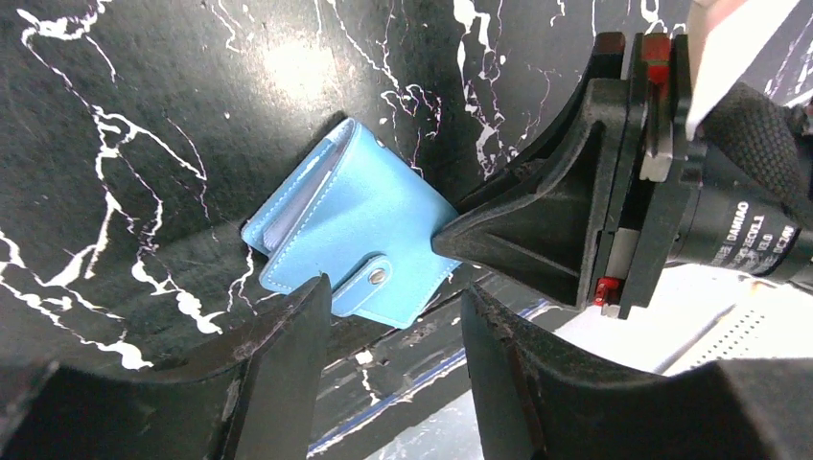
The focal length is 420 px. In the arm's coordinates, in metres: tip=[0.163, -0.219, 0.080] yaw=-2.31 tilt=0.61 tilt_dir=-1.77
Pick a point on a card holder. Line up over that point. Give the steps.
Card holder: pixel (345, 224)
Going straight down, the gripper lands at: (337, 223)
Gap right in the image ~ 0.004 m
Gap up in the image ~ -0.002 m
Image right, in the arm's axes = (cos(yaw), sin(yaw)) = (cos(-2.31), sin(-2.31)) = (-0.674, -0.739)
Image up, in the arm's axes = (-sin(yaw), cos(yaw)) = (0.739, -0.674)
Move = gap right * image right + gap up * image up = 0.004 * (-0.674, -0.739) + (-0.002) * (0.739, -0.674) = (-0.004, -0.002) m
Target = tip + move = (0.163, -0.219) + (-0.004, -0.002) = (0.159, -0.221) m
Length of the move = sqrt((-0.004)**2 + (-0.002)**2) = 0.004 m
Lined up already (within 0.02 m)? 0.004 < 0.02, so yes
